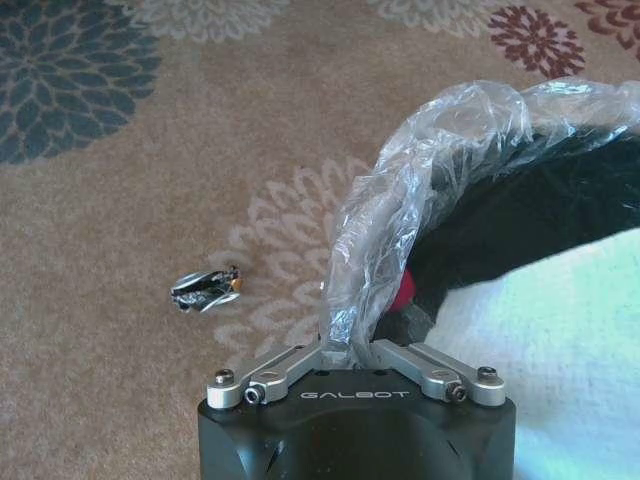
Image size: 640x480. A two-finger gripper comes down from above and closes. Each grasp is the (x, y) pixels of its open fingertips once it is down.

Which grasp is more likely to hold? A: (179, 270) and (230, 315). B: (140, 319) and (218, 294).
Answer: A

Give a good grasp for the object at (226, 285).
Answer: [[170, 303], [244, 275]]

